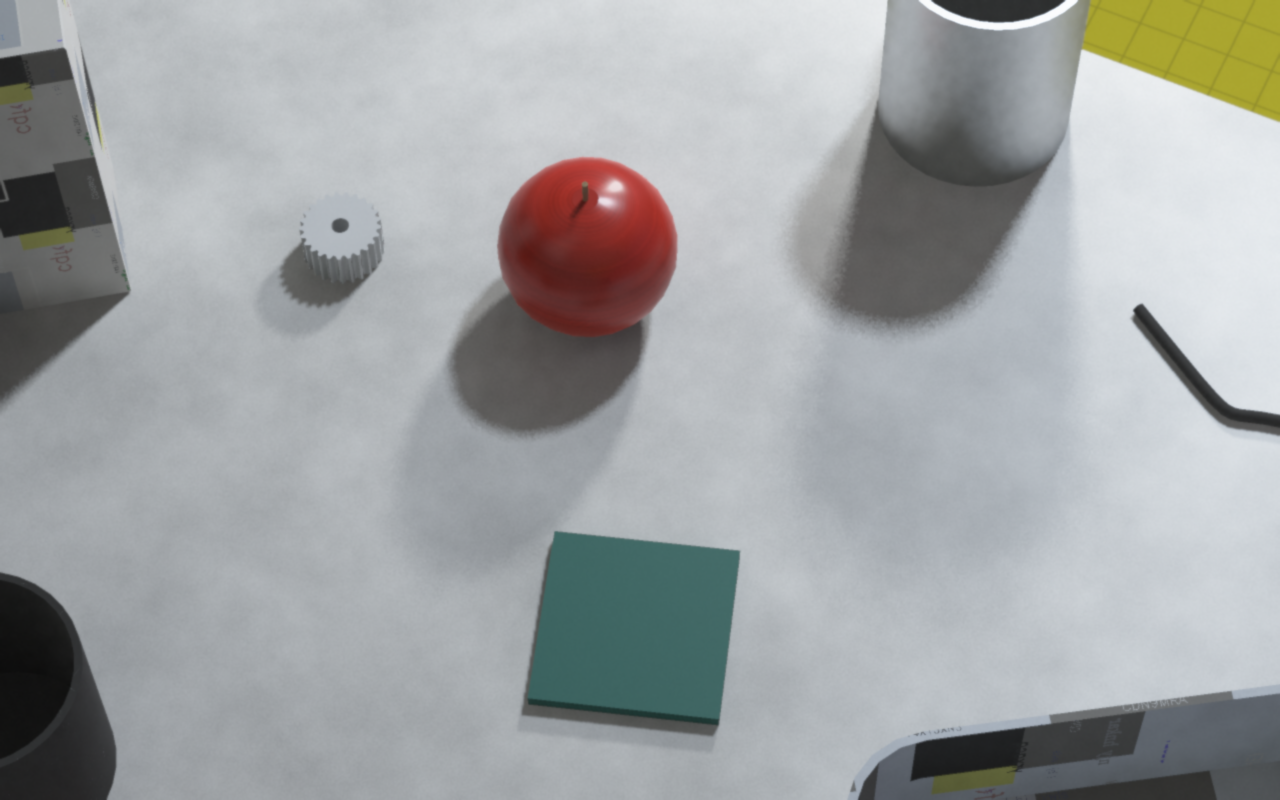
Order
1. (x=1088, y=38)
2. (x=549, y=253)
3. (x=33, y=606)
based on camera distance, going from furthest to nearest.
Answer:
(x=1088, y=38), (x=549, y=253), (x=33, y=606)

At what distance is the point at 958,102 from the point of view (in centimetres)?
129.5

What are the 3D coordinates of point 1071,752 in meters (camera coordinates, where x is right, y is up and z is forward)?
(0.160, -0.131, 1.162)

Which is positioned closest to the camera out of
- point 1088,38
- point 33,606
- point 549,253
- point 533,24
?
point 33,606

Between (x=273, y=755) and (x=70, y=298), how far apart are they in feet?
0.76

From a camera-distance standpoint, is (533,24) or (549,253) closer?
(549,253)

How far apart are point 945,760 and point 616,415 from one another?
21.9 cm

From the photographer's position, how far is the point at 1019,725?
1138 mm

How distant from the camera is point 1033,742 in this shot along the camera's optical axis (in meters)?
1.15

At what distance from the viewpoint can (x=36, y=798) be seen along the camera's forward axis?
1.15m

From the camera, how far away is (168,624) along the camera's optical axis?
4.054 feet

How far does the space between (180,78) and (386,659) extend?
0.30 metres

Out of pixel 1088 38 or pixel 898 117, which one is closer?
pixel 898 117

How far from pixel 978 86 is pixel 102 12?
1.306 ft

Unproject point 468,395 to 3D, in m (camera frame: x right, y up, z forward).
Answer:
(-0.071, 0.002, 1.290)

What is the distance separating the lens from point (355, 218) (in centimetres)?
131.5

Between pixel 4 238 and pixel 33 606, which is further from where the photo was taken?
pixel 4 238

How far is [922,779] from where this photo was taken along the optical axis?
1.16m

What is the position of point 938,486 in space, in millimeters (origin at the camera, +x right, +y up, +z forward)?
(121, -35, 1265)

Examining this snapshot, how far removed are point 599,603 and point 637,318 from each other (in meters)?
0.12

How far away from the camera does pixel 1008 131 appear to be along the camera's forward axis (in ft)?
4.30

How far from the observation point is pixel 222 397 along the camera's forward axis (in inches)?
50.81

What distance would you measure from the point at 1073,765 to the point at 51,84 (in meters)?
0.47
